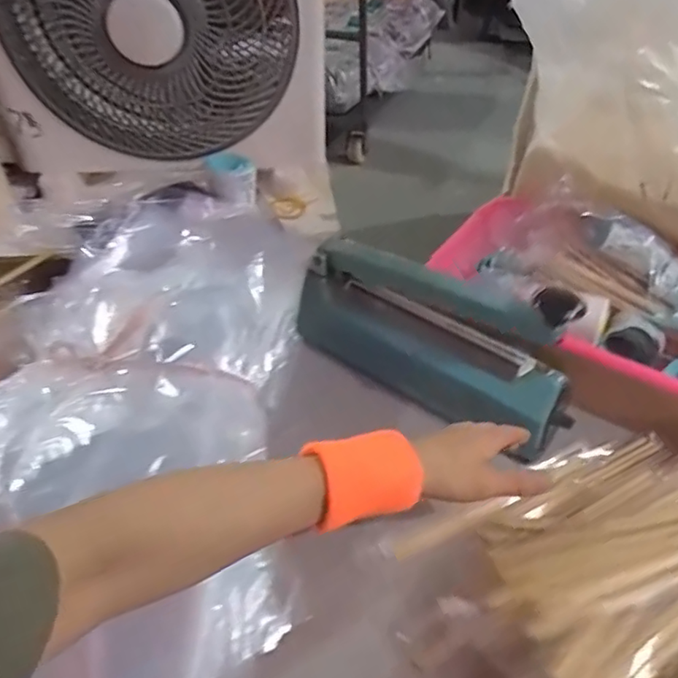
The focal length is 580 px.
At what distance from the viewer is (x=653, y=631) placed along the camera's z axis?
1.312 feet

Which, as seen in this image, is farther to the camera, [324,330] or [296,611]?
[324,330]

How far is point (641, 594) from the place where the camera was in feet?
1.347

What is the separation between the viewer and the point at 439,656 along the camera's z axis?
0.448 meters

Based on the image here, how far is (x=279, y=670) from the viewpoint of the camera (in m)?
0.451

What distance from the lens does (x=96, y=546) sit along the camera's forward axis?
1.112 ft

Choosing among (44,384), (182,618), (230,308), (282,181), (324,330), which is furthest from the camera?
(282,181)

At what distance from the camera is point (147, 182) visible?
753 mm

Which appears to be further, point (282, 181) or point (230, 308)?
point (282, 181)

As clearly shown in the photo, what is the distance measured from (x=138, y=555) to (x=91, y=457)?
0.487ft

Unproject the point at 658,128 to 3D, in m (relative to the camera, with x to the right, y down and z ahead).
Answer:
(0.339, -0.224, 0.589)

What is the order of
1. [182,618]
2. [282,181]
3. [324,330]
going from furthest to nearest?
[282,181] > [324,330] > [182,618]

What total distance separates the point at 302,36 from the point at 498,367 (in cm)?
44.5

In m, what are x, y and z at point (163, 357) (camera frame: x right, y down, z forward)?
(-0.159, 0.014, 0.539)

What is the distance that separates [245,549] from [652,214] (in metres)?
0.573

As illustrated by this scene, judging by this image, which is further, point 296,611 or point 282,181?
point 282,181

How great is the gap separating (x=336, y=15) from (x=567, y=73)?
2.055 m

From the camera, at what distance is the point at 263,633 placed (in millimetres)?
457

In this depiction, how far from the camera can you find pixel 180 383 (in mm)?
520

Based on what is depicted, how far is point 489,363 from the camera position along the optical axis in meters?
0.561

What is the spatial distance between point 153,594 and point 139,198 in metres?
0.467

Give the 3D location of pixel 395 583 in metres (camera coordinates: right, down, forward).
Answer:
(0.046, 0.195, 0.491)

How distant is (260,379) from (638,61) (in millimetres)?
504
